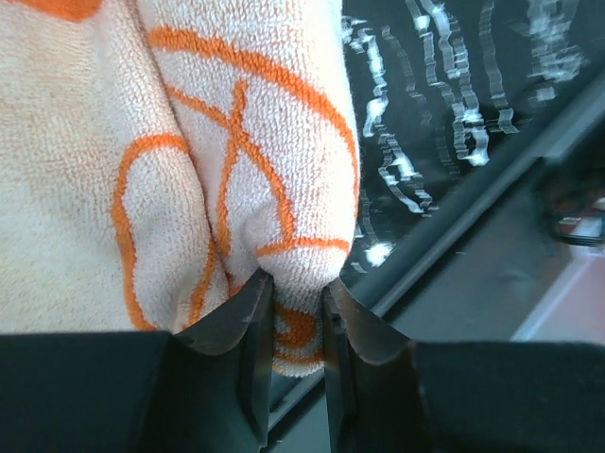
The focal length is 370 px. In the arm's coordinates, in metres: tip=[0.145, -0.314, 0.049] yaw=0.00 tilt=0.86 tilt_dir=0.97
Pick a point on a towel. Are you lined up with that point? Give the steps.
Towel: pixel (180, 158)
Spot straight below the gripper: (256, 255)
Error right in the picture ≈ -0.044 m
Error up in the picture ≈ 0.047 m
Picture right, in the arm's axes = (cos(yaw), sin(yaw)) = (cos(0.00), sin(0.00)) = (1.000, 0.000)
Picture up, in the arm's axes = (-sin(yaw), cos(yaw)) = (0.000, 1.000)
Move = error right × picture right + error up × picture up = -0.044 × (1.000, 0.000) + 0.047 × (0.000, 1.000) = (-0.044, 0.047) m
Goal = tip + move = (0.145, -0.314) + (-0.044, 0.047) = (0.101, -0.267) m
Length of the move = √((-0.044)² + 0.047²) = 0.064 m
Lined up (within 0.02 m)? 0.064 ≥ 0.02, so no
